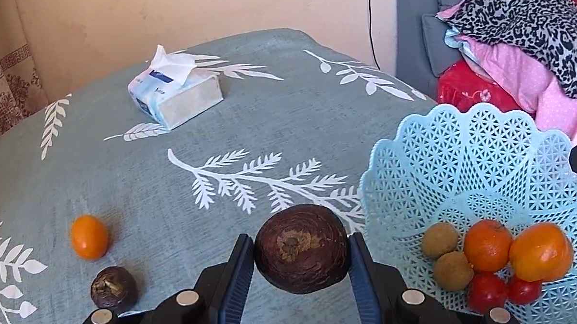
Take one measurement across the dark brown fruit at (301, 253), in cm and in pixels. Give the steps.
Actual size ≈ 3.8 cm
Edges: (293, 206), (309, 293)
Size in pixels = √((309 − 293)² + (293 − 206)²) = 88 px
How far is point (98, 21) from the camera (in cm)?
81.0
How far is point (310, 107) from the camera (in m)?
0.363
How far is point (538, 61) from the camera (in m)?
0.830
